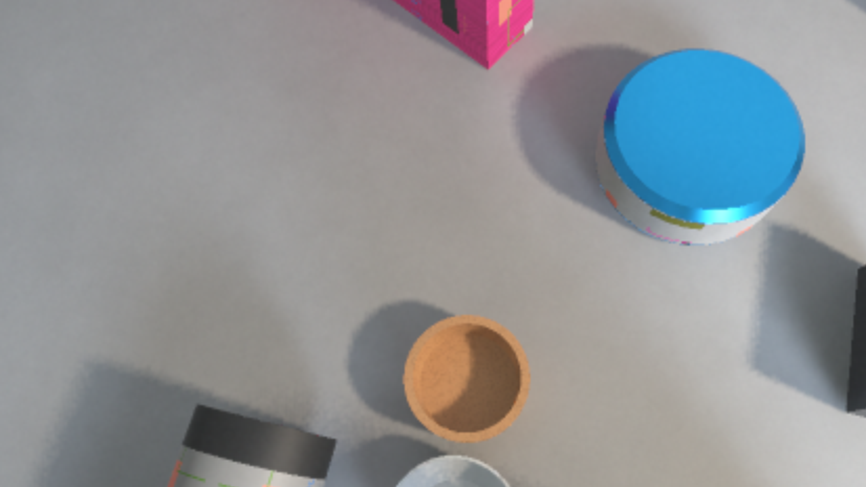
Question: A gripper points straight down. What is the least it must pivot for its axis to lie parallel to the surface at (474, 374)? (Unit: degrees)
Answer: 90°

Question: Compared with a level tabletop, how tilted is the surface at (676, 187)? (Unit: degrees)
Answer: 0°

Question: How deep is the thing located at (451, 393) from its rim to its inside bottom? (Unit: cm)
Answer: 1.7 cm

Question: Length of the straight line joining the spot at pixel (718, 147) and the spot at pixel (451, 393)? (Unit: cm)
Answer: 15.3 cm

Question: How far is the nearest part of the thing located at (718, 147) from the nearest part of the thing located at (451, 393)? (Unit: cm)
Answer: 7.7 cm

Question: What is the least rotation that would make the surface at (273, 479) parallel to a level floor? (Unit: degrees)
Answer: 36°

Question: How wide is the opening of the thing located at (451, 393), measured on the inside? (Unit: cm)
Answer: 4.4 cm

